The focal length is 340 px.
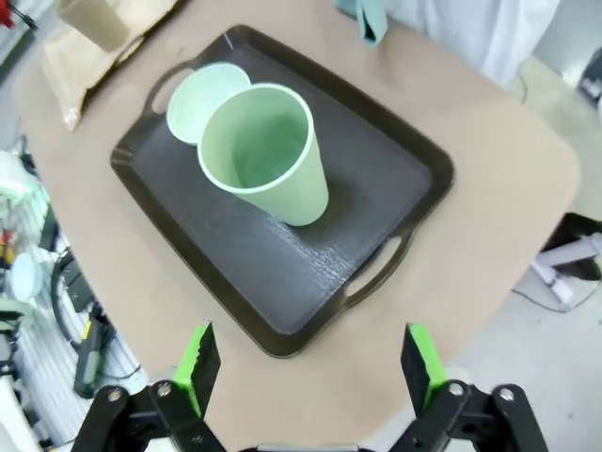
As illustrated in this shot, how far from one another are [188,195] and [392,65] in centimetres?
31.4

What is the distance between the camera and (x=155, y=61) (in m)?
0.494

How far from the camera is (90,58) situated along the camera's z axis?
53.2 cm

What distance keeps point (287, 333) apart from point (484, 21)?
0.437 metres

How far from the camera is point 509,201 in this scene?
0.338 m

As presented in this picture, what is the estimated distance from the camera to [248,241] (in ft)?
1.290

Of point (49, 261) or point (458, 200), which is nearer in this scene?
point (458, 200)

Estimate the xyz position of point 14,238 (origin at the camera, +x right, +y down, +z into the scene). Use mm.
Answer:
(-805, 13, 700)

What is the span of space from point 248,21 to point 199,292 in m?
0.416

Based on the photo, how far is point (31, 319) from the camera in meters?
0.633

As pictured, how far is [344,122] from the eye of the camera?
1.293ft

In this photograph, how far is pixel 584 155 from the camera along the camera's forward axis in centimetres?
108.4

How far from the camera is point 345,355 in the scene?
35.0cm

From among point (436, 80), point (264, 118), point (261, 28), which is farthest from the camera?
point (261, 28)

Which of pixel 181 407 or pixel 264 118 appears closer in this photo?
pixel 181 407

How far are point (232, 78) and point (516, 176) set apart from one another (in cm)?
36.4

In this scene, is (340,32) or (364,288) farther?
(340,32)

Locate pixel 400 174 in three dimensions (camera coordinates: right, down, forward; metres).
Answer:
(0.107, -0.067, 0.370)

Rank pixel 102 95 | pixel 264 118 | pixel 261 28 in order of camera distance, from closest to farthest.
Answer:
pixel 264 118
pixel 261 28
pixel 102 95

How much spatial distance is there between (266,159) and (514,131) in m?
0.299

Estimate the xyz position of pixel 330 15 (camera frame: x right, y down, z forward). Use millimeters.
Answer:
(38, -323, 433)

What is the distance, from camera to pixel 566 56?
1.152 metres

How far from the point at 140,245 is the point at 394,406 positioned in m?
0.378
